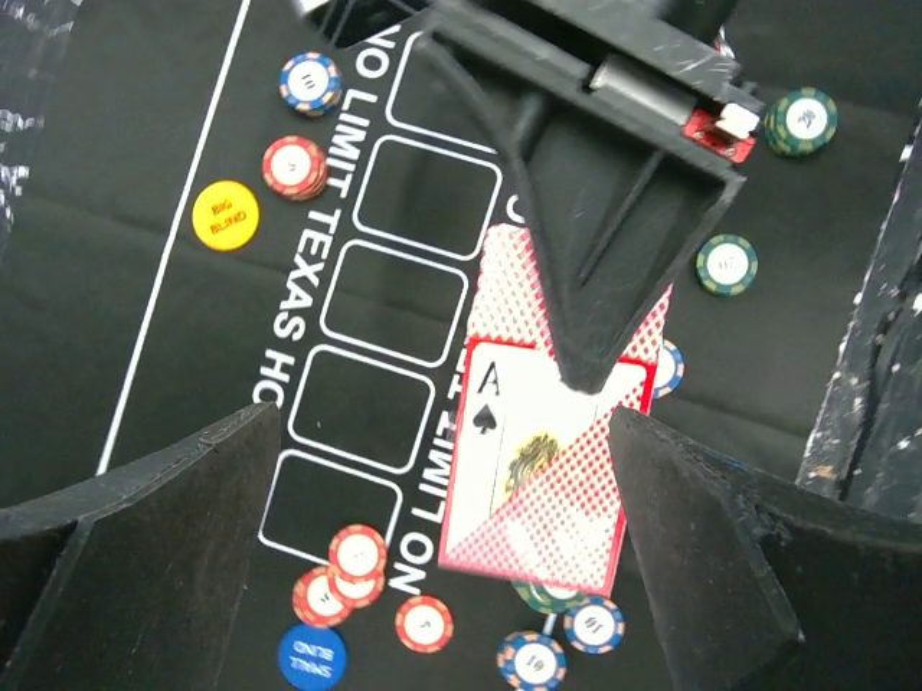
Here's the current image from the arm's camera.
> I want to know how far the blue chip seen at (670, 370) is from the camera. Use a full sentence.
The estimated depth of the blue chip seen at (670, 370) from the camera is 38 cm.
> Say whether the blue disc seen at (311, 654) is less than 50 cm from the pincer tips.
yes
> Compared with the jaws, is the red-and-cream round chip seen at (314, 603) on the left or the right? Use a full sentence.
The lateral correction needed for the red-and-cream round chip seen at (314, 603) is to the left.
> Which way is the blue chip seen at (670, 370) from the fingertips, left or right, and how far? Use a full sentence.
The left-right offset of the blue chip seen at (670, 370) with respect to the end effector is 15 cm to the right.
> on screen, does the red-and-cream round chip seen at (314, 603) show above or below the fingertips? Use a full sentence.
The red-and-cream round chip seen at (314, 603) appears below the fingertips in the photo.
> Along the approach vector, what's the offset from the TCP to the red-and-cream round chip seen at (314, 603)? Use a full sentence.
The forward offset of the red-and-cream round chip seen at (314, 603) from the gripper's fingertips along the gripper's axis is 3 cm.
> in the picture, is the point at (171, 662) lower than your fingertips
Yes.
